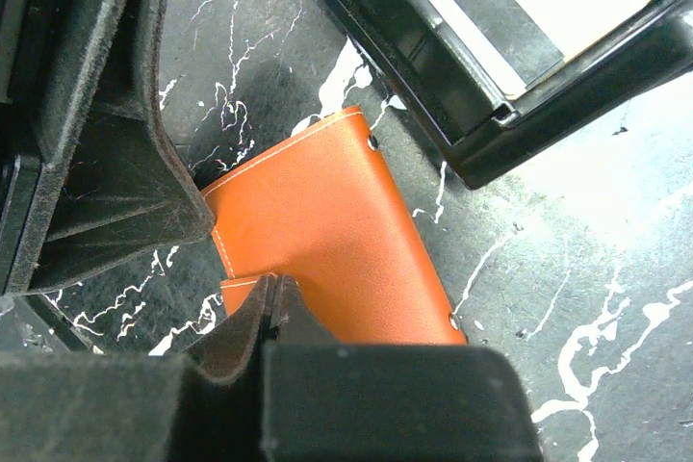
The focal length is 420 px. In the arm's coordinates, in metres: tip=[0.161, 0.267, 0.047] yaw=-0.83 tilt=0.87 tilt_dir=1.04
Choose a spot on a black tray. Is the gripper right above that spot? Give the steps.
Black tray: at (466, 106)
Spot straight below the gripper: (304, 271)
Offset right in the image ~ 0.063 m
Offset up in the image ~ 0.057 m
Image right, in the arm's axes = (cos(yaw), sin(yaw)) = (cos(-0.83), sin(-0.83)) = (0.675, -0.738)
Image up, in the arm's axes = (-sin(yaw), cos(yaw)) = (0.738, 0.675)
Move = offset right * image right + offset up * image up = 0.063 * (0.675, -0.738) + 0.057 * (0.738, 0.675) = (0.085, -0.008) m
Goal = tip + move = (0.161, 0.267) + (0.085, -0.008) = (0.246, 0.259) m
Length of the move = sqrt(0.085**2 + (-0.008)**2) = 0.085 m
Lined up (within 0.02 m)? 0.085 >= 0.02, so no
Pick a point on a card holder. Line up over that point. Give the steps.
Card holder: at (326, 226)
Spot straight below the gripper: (304, 271)
Offset right in the image ~ 0.015 m
Offset up in the image ~ 0.020 m
Image right, in the arm's axes = (cos(yaw), sin(yaw)) = (cos(-0.83), sin(-0.83)) = (0.675, -0.738)
Image up, in the arm's axes = (-sin(yaw), cos(yaw)) = (0.738, 0.675)
Move = offset right * image right + offset up * image up = 0.015 * (0.675, -0.738) + 0.020 * (0.738, 0.675) = (0.025, 0.002) m
Goal = tip + move = (0.161, 0.267) + (0.025, 0.002) = (0.186, 0.269) m
Length of the move = sqrt(0.025**2 + 0.002**2) = 0.025 m
Lined up before the move (within 0.02 m)? 0.025 >= 0.02, so no
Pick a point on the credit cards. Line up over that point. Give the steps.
Credit cards: at (567, 19)
Spot straight below the gripper: (304, 271)
Offset right in the image ~ 0.091 m
Offset up in the image ~ 0.083 m
Image right, in the arm's axes = (cos(yaw), sin(yaw)) = (cos(-0.83), sin(-0.83)) = (0.675, -0.738)
Image up, in the arm's axes = (-sin(yaw), cos(yaw)) = (0.738, 0.675)
Move = offset right * image right + offset up * image up = 0.091 * (0.675, -0.738) + 0.083 * (0.738, 0.675) = (0.123, -0.011) m
Goal = tip + move = (0.161, 0.267) + (0.123, -0.011) = (0.284, 0.256) m
Length of the move = sqrt(0.123**2 + (-0.011)**2) = 0.123 m
Lined up before the move (within 0.02 m)? 0.123 >= 0.02, so no
